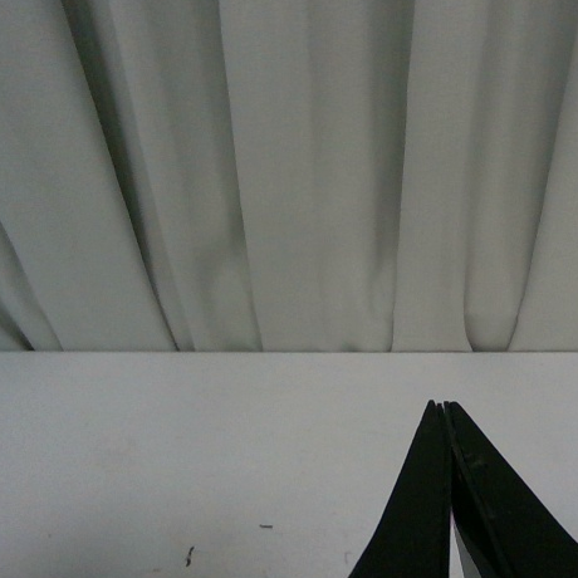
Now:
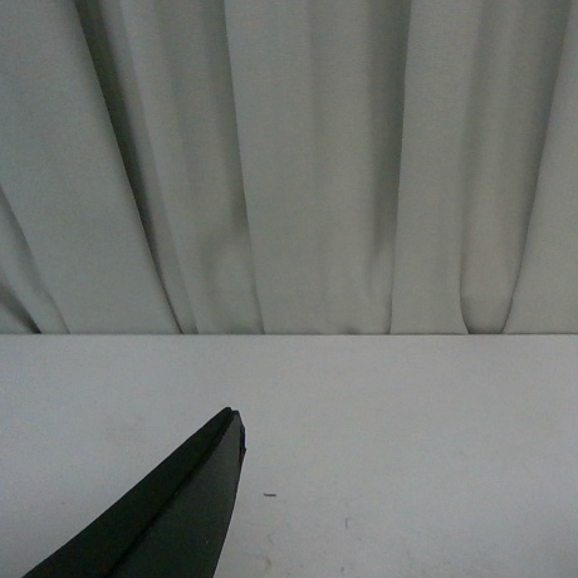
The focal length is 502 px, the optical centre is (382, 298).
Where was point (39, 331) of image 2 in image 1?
[32, 348]
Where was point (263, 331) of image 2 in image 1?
[261, 348]
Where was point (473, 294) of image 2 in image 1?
[477, 311]
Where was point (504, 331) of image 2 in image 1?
[509, 348]
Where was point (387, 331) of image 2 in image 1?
[389, 348]
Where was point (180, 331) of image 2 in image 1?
[176, 348]
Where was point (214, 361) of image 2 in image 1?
[210, 380]
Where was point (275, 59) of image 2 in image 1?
[273, 72]
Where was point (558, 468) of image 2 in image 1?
[567, 496]
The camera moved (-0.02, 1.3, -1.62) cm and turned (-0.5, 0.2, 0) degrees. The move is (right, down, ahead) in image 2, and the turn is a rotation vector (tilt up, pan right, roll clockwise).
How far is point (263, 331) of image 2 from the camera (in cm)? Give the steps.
Match in image 1: (261, 348)
Lens distortion: small
With the camera's turn undone = (261, 348) rotated by (0.5, -0.2, 0) degrees = (259, 344)
Parallax in y = 344 − 331 = 13 px
Pixels from centre = 344 − 298 = 46 px
Depth = (focal length × move down − pixels from centre × move ahead) / parallax = (502 × 1.3 − 46 × (-1.62)) / 13 = (652.6 − (-74.52)) / 13 = 727.12 / 13 = 55.9 cm
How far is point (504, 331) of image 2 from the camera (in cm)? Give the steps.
Match in image 1: (509, 348)
Lens distortion: small
With the camera's turn undone = (509, 348) rotated by (0.5, -0.2, 0) degrees = (507, 344)
Parallax in y = 344 − 331 = 13 px
Pixels from centre = 344 − 298 = 46 px
Depth = (focal length × move down − pixels from centre × move ahead) / parallax = (502 × 1.3 − 46 × (-1.62)) / 13 = (652.6 − (-74.52)) / 13 = 727.12 / 13 = 55.9 cm
